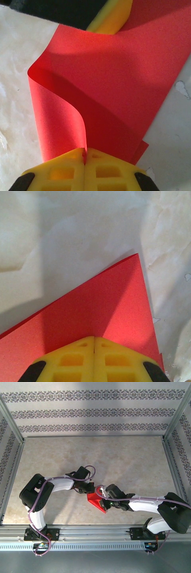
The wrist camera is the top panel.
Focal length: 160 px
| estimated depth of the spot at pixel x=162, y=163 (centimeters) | 9.4 |
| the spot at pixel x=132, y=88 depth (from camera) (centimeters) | 10.3 |
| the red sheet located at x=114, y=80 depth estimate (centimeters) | 10.7 |
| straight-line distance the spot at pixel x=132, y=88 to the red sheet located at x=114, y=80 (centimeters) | 1.3 |
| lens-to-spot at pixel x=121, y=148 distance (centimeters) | 10.0 |
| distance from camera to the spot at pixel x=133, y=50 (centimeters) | 10.6 |
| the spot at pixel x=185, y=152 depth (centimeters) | 9.2 |
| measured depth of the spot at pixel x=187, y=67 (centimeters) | 9.7 |
